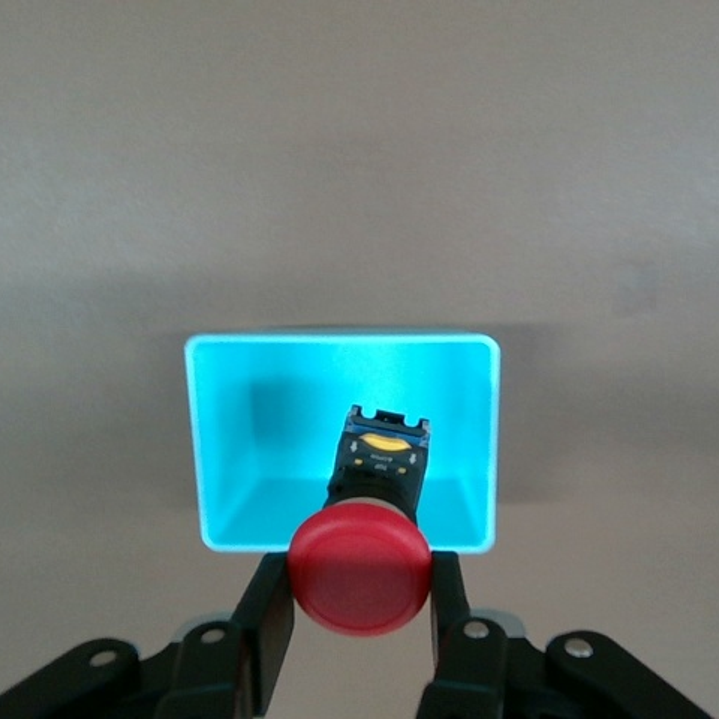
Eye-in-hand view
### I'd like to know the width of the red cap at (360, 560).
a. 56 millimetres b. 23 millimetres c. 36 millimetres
c

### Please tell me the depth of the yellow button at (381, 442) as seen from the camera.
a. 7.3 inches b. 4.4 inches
a

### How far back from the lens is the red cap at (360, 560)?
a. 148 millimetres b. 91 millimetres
a

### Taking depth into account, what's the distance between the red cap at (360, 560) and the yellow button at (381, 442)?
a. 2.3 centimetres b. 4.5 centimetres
b

